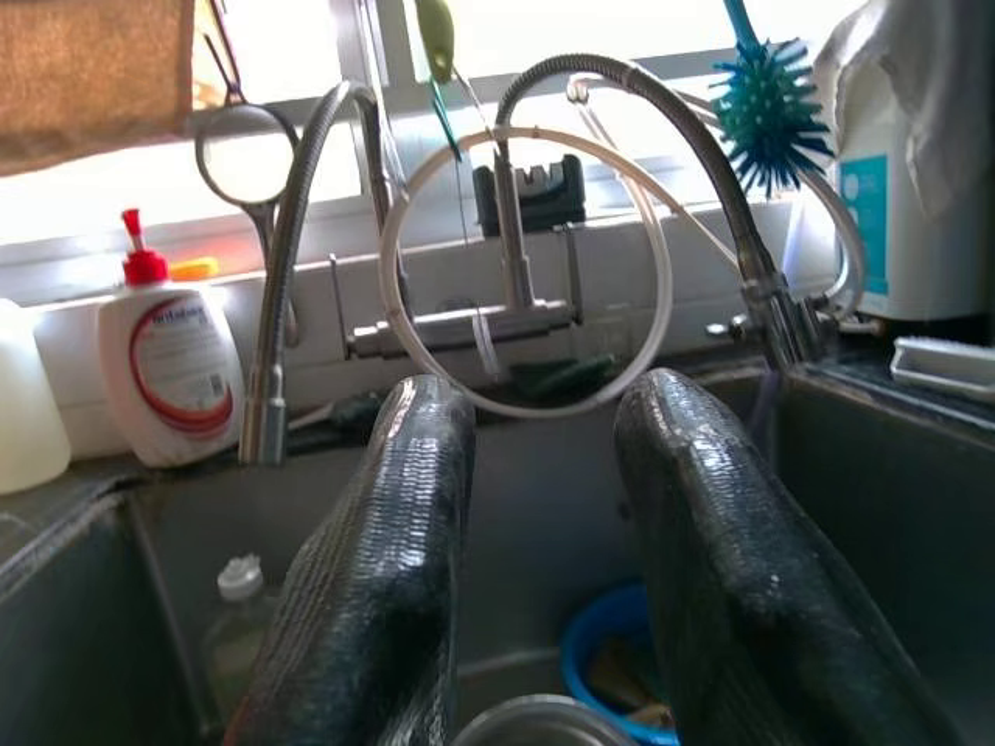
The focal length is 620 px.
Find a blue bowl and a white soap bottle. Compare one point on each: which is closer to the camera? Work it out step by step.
Blue bowl: at (619, 614), depth ≈ 50.3 cm
White soap bottle: at (171, 369), depth ≈ 44.9 cm
Comparison: 44.9 < 50.3
Closer: white soap bottle
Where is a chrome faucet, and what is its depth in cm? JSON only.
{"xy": [265, 420], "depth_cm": 31.1}
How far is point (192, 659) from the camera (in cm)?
47.2
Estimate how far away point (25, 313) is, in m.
0.47
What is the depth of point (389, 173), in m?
0.46
